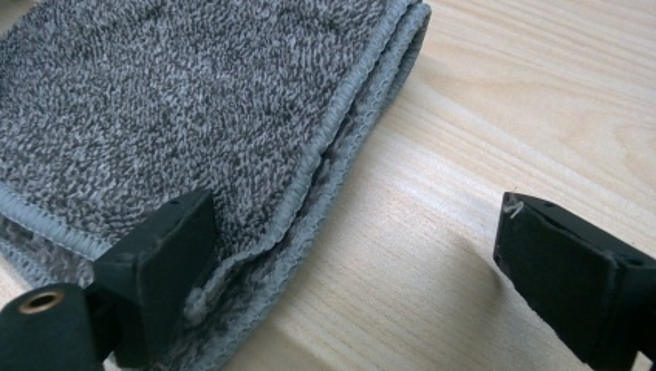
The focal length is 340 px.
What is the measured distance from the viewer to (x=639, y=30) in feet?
0.506

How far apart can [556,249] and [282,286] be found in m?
0.063

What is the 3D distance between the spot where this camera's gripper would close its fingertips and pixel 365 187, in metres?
0.007

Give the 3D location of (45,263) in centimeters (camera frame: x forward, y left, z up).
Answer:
(8.6, 7.3, -2.0)

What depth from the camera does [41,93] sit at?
0.116m

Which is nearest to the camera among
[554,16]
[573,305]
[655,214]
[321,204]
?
[573,305]

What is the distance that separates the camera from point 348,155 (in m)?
0.089

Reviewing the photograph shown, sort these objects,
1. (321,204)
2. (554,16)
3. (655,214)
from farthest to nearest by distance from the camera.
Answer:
1. (554,16)
2. (655,214)
3. (321,204)

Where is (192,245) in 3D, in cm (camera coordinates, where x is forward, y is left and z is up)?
(7.2, 2.9, -1.3)

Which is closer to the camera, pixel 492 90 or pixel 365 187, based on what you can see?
pixel 365 187

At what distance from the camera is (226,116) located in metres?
0.104

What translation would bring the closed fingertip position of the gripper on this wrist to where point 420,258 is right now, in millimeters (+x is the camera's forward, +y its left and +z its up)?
(-9, -20, -16)

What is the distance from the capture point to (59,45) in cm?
12.1

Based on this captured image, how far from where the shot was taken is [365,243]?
105mm

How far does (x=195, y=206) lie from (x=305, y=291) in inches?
1.68

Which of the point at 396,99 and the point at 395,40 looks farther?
the point at 396,99

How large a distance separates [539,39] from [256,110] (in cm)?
13.4

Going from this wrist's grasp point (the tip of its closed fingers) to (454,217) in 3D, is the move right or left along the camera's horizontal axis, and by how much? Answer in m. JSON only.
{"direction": "right", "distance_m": 0.033}

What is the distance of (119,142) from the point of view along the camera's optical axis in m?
0.094

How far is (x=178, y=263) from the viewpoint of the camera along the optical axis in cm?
6.7

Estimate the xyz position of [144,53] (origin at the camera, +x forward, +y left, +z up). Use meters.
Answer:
(0.111, 0.061, 0.044)

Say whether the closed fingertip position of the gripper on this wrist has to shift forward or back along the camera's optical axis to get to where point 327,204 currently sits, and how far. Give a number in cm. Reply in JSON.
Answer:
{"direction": "back", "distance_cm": 2.5}

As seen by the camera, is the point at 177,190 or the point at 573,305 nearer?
the point at 573,305

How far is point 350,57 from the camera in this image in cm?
10.2

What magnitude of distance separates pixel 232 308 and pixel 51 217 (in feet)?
0.182

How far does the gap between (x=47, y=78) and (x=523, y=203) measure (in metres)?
0.156

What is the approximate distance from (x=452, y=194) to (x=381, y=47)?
0.053m
